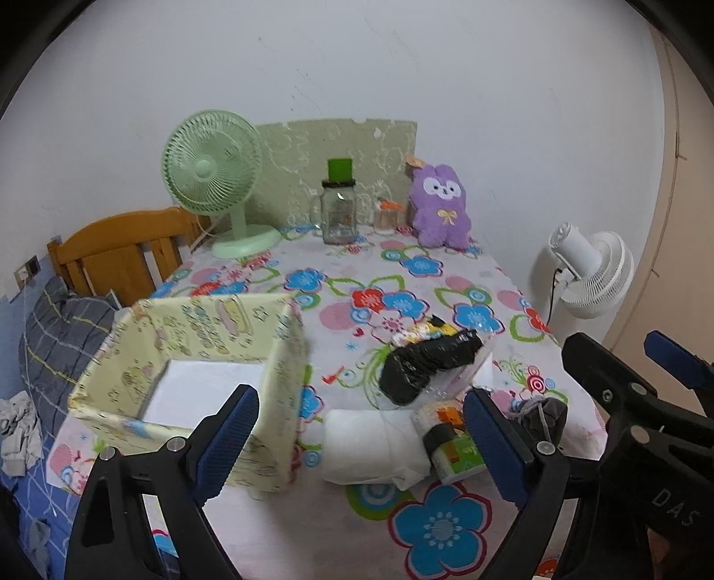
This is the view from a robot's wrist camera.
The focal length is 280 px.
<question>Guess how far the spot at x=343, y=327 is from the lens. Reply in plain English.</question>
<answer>I'd say 36.5 centimetres.</answer>
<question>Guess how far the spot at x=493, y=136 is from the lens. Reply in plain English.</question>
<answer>I'd say 54.7 centimetres.</answer>
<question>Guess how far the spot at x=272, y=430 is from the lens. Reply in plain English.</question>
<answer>I'd say 15.5 centimetres.</answer>
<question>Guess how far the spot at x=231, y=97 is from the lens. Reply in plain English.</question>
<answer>I'd say 47.1 centimetres.</answer>
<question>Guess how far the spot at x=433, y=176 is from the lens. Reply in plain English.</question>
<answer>I'd say 57.4 centimetres.</answer>
